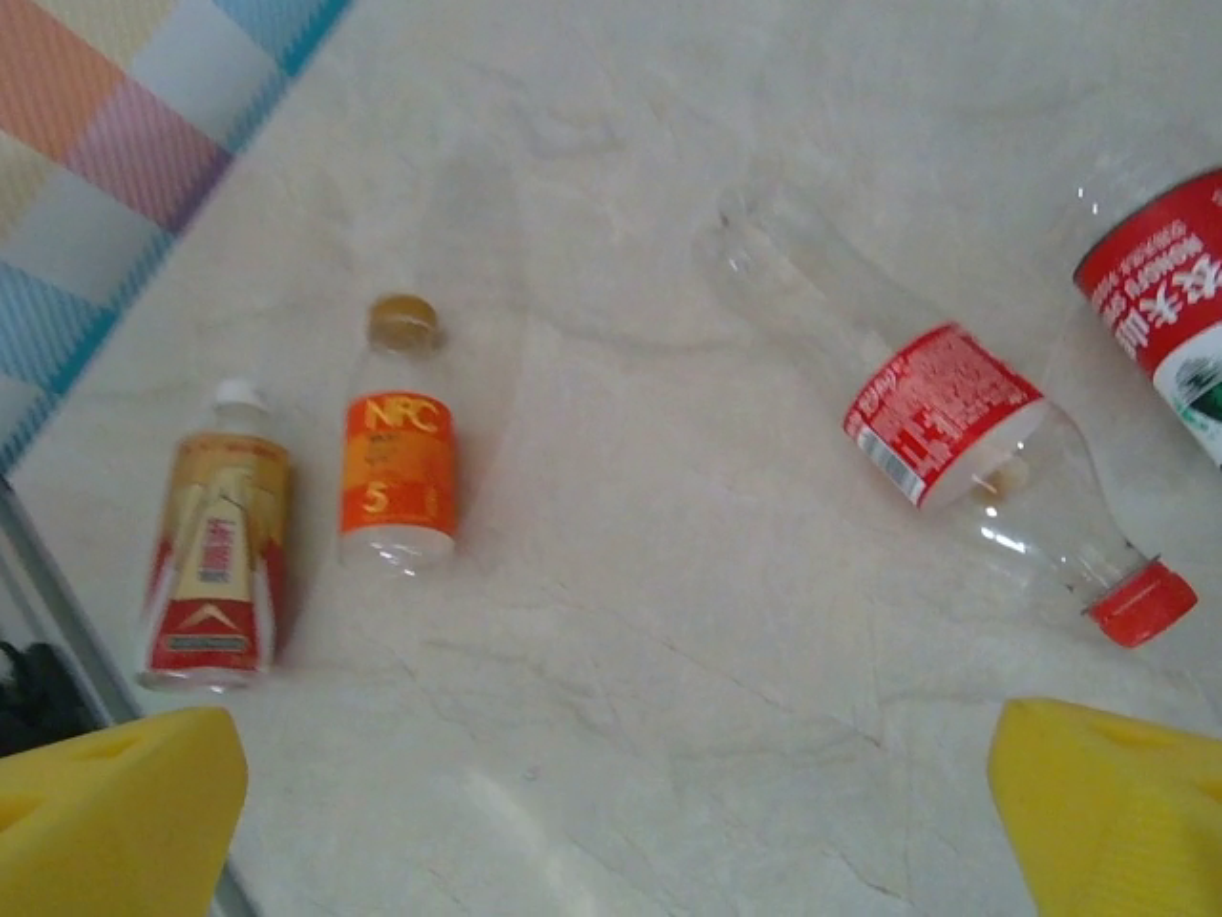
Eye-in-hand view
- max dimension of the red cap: 3.0cm
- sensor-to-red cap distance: 24.8cm
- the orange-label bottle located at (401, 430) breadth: 5.5cm
